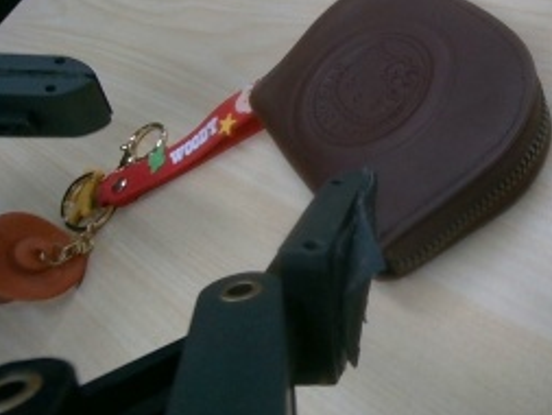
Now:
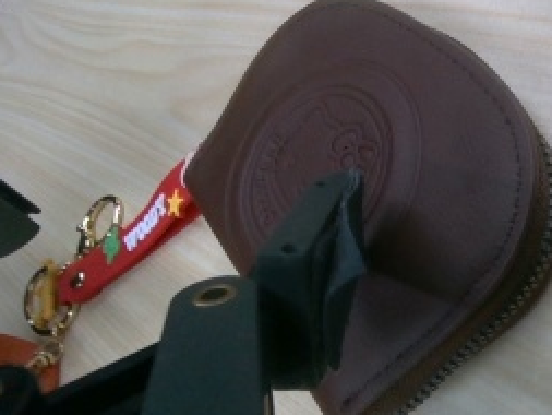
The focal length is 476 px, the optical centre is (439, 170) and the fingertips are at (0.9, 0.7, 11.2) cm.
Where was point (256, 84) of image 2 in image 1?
[322, 30]
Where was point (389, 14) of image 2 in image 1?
out of view
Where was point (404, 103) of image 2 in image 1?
[444, 46]
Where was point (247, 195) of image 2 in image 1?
[311, 103]
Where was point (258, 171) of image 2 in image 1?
[321, 87]
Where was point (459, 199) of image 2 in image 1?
[478, 105]
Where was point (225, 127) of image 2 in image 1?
[292, 60]
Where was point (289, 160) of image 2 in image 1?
[347, 80]
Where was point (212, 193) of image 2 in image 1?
[276, 104]
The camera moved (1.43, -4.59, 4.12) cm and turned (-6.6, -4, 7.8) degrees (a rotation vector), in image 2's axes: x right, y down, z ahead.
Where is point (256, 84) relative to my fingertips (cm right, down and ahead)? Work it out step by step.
Same point in image 1: (322, 30)
Lens distortion: small
Without the rotation = (322, 30) rotated by (6.6, 4, -7.8) degrees = (331, -13)
Parallax in y = -13 - 84 = -97 px
Pixels from centre = -13 - 170 = -183 px
Depth = (focal length × move down - pixels from centre × move ahead) / parallax = (476 × (-4.59) - (-183) × 4.12) / (-97) = (-2184.84 - (-753.96)) / (-97) = -1430.88 / (-97) = 14.8 cm
Right of the camera = (x - centre x) × depth / focal length = (256 - 439) × 14.8 / 476 = -5.7 cm
Down from the camera = (y - centre y) × depth / focal length = (84 - 170) × 14.8 / 476 = -2.7 cm
Offset = (right, down, depth) - fingertips = (-5.7, -2.7, 14.8) - (0.9, 0.7, 11.2) = (-6.6, -3.4, 3.6) cm
If I closed now, would that point be between the fingertips? no
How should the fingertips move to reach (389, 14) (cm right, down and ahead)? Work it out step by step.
Same point in image 1: out of view, so can't triangulate
Depth ≈ 12.8 cm
Right of the camera = (x - centre x) × depth / focal length = (389 - 439) × 12.8 / 476 = -1.3 cm
Down from the camera = (y - centre y) × depth / focal length = (14 - 170) × 12.8 / 476 = -4.2 cm
Offset = (right, down, depth) - fingertips = (-1.3, -4.2, 12.8) - (0.9, 0.7, 11.2) = (-2.2, -4.9, 1.6) cm
If I closed now, would that point be between the fingertips? no
